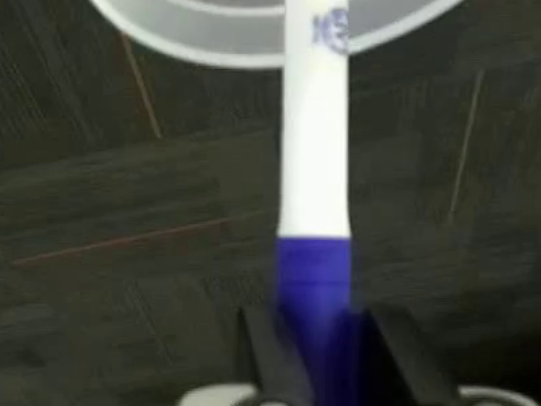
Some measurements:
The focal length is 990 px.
- Could you estimate how far the pen located at (316, 138) is from the camera?
- 17cm.
- At what distance from the camera does the spot at pixel (103, 354) appear?
- 293cm.
- Which is closest to the camera between the spot at pixel (93, 323) and the spot at pixel (84, 84)?
- The spot at pixel (84, 84).
- What is the distance between the camera and the spot at pixel (230, 270)?
- 253cm.
- Guess how far the spot at pixel (68, 270) is from the lens.
- 234cm.
- Say how far the pen located at (316, 138) is from the spot at pixel (68, 270).
- 224cm.
- Measure the spot at pixel (84, 84) to the spot at pixel (103, 354), straight line.
- 142cm.
- what depth is the spot at pixel (146, 304) at
- 263cm.
